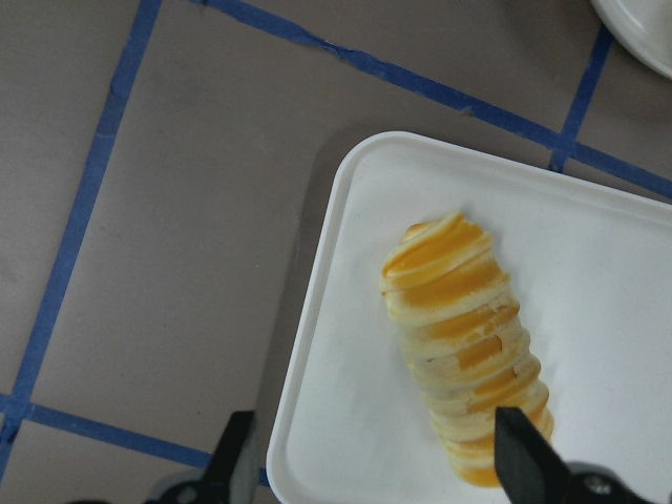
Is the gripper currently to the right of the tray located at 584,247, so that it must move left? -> No
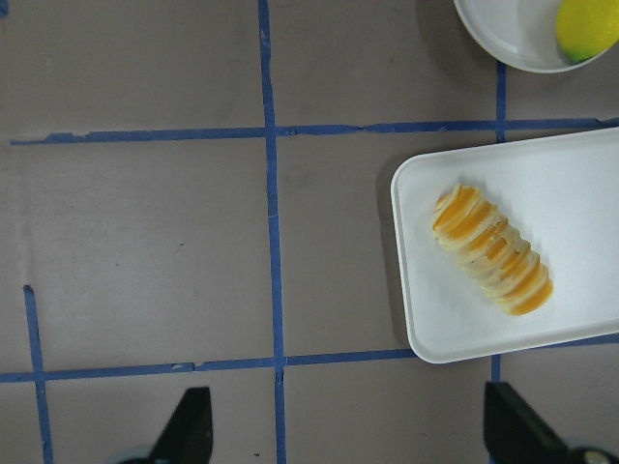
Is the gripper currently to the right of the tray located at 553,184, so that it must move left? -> No
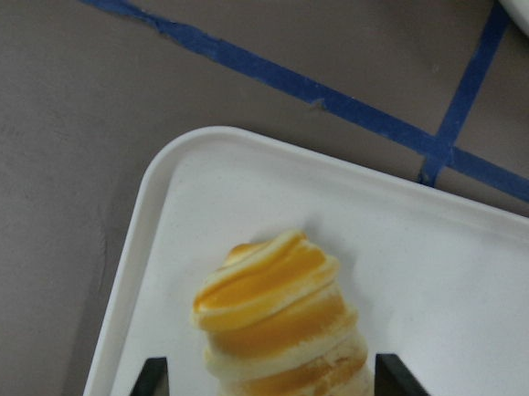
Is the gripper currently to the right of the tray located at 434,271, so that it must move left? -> No
